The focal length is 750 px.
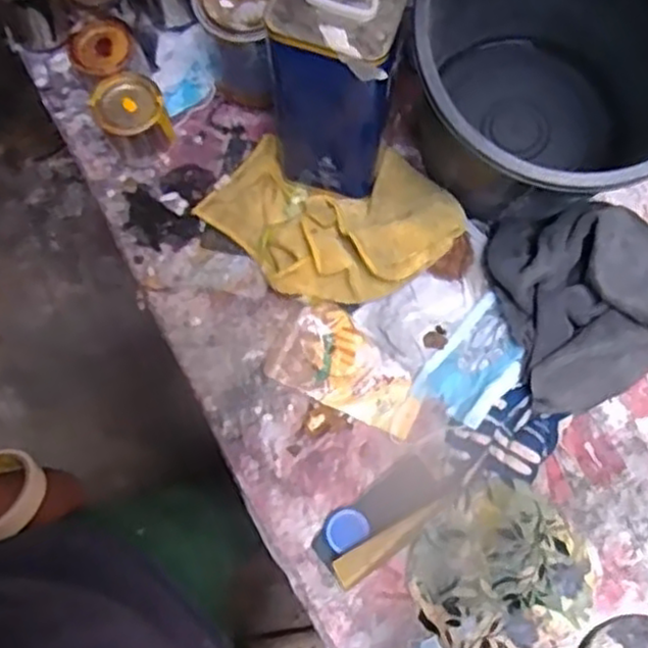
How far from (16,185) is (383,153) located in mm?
1127

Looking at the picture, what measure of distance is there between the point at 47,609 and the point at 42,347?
1214 mm

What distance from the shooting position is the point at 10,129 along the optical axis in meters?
1.679

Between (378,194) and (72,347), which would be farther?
(72,347)

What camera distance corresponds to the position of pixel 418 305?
77.1 centimetres

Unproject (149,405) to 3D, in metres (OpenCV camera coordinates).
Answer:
(-0.341, 0.160, 1.478)

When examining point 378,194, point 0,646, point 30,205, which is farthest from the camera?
point 30,205

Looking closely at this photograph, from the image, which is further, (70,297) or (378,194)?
(70,297)

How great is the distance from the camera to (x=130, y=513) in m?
0.689

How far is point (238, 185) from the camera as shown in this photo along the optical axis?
827 millimetres

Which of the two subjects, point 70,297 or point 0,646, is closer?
point 0,646

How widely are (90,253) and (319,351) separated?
0.973 metres

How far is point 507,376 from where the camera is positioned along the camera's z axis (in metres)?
0.749

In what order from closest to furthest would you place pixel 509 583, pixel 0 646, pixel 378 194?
pixel 0 646 → pixel 509 583 → pixel 378 194

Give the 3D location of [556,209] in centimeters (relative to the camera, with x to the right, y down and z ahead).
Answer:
(23.3, -11.4, 73.9)

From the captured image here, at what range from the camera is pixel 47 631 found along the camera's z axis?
37.3 centimetres

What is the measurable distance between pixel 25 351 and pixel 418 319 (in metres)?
1.037

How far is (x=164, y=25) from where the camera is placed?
2.901 ft

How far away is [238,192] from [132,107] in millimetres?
140

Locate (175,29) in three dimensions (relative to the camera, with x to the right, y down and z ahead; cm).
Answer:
(-17.4, -34.5, 88.6)

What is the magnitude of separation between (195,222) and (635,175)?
0.453 m

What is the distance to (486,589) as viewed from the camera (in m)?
0.698

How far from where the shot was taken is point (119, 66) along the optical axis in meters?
0.799
